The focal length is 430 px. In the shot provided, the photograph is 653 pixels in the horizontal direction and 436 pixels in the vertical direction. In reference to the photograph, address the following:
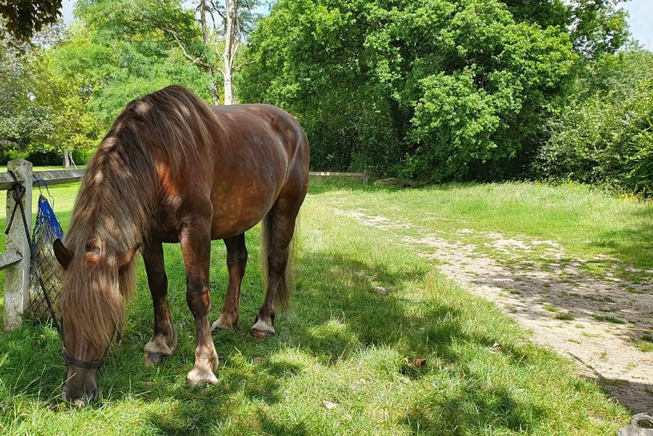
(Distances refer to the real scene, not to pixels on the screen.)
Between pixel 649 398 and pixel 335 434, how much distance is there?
2166mm

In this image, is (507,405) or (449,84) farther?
(449,84)

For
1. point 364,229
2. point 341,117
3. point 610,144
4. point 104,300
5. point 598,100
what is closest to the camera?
point 104,300

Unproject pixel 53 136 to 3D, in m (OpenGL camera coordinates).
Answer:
(-15.76, 4.69, -24.78)

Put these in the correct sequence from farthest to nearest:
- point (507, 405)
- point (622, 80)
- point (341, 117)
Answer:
point (622, 80)
point (341, 117)
point (507, 405)

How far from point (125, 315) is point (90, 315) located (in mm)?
223

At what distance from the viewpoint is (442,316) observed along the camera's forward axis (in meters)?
4.01

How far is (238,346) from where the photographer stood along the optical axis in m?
3.32

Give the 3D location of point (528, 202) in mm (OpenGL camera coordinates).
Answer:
(5824, 440, -12359)

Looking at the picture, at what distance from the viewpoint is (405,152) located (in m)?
23.1

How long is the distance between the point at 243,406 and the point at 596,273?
5.68 metres

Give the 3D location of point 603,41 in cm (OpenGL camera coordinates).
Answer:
(1347, 858, -2088)

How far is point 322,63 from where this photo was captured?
1956 centimetres

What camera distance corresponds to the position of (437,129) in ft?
57.8

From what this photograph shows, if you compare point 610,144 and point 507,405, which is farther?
point 610,144

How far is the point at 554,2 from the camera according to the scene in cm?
1900

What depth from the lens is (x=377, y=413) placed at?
2469 millimetres

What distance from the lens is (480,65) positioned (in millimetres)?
17688

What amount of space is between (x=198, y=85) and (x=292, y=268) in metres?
17.5

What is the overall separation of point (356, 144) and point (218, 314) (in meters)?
22.9

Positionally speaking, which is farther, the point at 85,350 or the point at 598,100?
the point at 598,100

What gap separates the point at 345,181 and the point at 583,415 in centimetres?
2003

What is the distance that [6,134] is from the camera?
23.1 m
